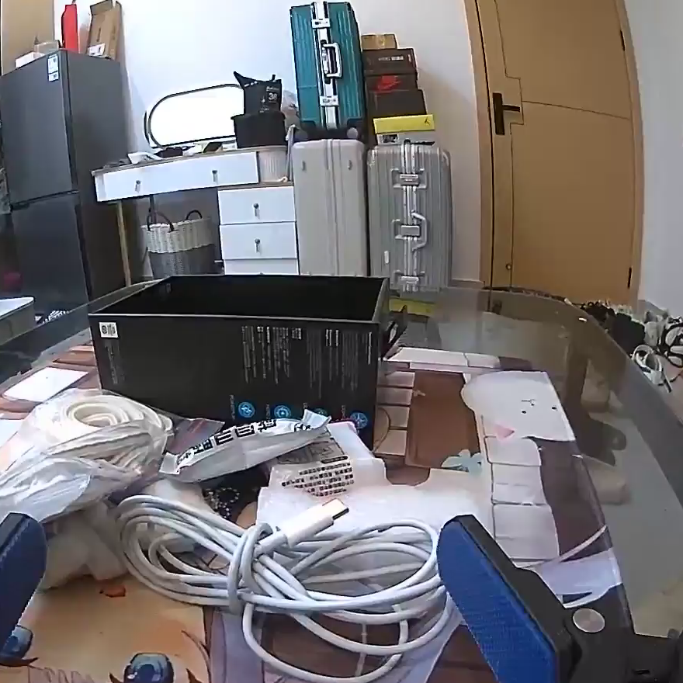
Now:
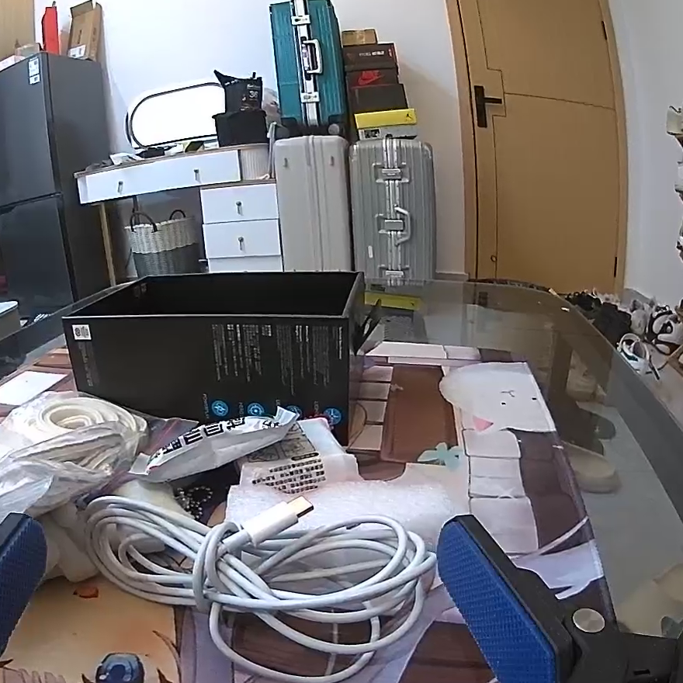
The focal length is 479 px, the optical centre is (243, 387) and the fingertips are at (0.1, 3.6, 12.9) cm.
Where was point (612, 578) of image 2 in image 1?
[629, 586]
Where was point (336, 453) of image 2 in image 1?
[364, 457]
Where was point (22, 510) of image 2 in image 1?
[55, 510]
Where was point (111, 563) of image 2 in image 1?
[140, 563]
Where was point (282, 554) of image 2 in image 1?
[316, 556]
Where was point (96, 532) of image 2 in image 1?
[126, 531]
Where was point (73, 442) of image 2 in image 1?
[103, 440]
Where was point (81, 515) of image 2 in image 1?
[112, 514]
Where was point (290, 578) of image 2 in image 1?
[322, 580]
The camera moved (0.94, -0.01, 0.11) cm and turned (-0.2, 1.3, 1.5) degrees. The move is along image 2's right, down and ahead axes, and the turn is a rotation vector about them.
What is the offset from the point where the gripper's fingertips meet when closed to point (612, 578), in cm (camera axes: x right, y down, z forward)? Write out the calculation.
Match in image 1: (629, 586)
Lens distortion: too large to triangulate
Depth by eye ~ 14.4 cm
Right of the camera ~ 15.5 cm
Down from the camera ~ 8.1 cm
Offset = (right, down, depth) - fingertips = (15.5, 8.1, 14.4) - (0.1, 3.6, 12.9) = (15.4, 4.5, 1.5) cm
If I closed now, would that point be between the fingertips? no
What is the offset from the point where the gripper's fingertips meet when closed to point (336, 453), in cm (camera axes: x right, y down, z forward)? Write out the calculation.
Match in image 1: (364, 457)
Lens distortion: too large to triangulate
Depth by eye ~ 21.1 cm
Right of the camera = (x - centre x) * depth / focal length = (336 - 243) * 21.1 / 479 = 4.1 cm
Down from the camera = (y - centre y) * depth / focal length = (453 - 387) * 21.1 / 479 = 2.9 cm
Offset = (right, down, depth) - fingertips = (4.1, 2.9, 21.1) - (0.1, 3.6, 12.9) = (4.0, -0.7, 8.2) cm
If I closed now, would that point be between the fingertips? no
